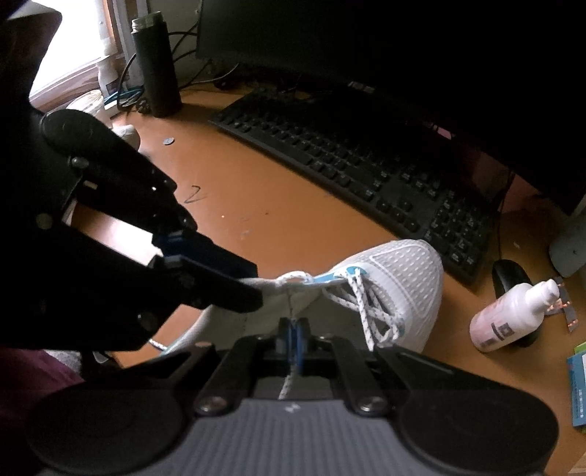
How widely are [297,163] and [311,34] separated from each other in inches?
6.42

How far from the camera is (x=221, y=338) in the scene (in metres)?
0.155

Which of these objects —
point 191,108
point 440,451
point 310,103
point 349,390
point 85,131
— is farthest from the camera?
point 191,108

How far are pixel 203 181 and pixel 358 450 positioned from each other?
343 millimetres

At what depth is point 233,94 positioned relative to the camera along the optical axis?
46.2cm

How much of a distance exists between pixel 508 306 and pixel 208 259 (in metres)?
0.231

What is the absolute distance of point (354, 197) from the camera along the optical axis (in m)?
0.295

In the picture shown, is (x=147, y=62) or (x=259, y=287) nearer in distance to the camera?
(x=259, y=287)

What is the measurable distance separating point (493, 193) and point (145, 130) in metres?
0.578

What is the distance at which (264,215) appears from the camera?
11.80 inches

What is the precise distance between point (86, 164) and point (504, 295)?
303 millimetres

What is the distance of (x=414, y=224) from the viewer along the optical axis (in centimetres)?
27.3

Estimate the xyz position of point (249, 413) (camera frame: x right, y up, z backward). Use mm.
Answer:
(-9, -33, -51)

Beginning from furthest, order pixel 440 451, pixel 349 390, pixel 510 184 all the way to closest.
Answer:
pixel 510 184 > pixel 349 390 > pixel 440 451

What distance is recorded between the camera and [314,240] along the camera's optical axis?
28.4 cm

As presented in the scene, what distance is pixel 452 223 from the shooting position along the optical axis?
273 millimetres

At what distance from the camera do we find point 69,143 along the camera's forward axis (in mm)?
86

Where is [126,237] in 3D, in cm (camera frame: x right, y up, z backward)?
(-19.6, 2.6, -28.2)

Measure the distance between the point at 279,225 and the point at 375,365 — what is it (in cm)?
22.7

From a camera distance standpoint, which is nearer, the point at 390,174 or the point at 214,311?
the point at 214,311

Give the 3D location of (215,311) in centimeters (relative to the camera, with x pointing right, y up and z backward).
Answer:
(-4.3, -2.9, -14.7)

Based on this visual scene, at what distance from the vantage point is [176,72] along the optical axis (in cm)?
48.8

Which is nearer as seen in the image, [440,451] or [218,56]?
[440,451]
